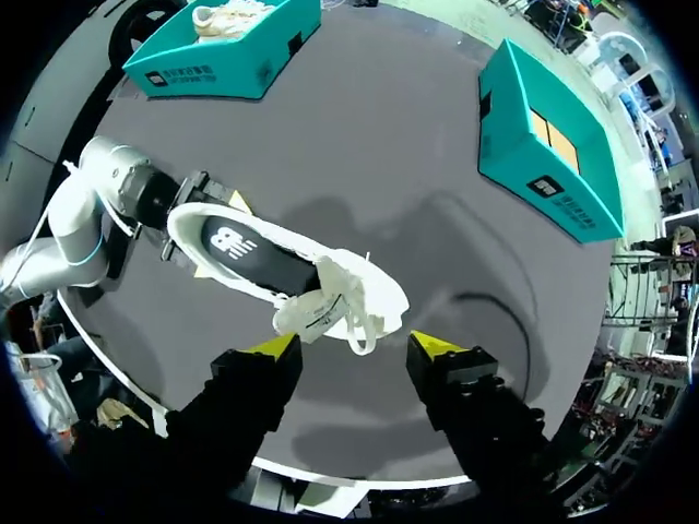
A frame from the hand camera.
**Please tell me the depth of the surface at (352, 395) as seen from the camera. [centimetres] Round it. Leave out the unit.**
30

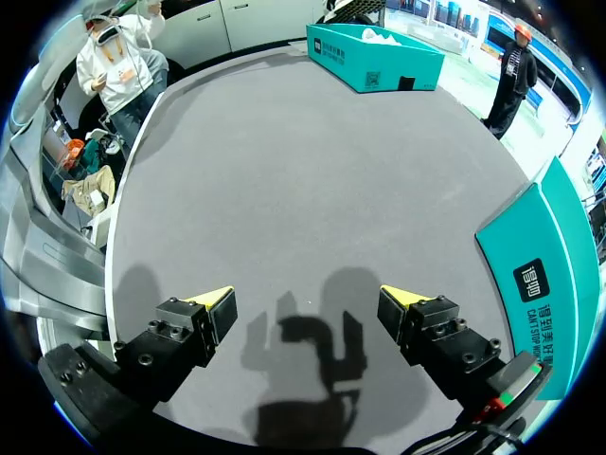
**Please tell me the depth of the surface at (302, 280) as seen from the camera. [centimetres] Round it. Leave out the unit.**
22

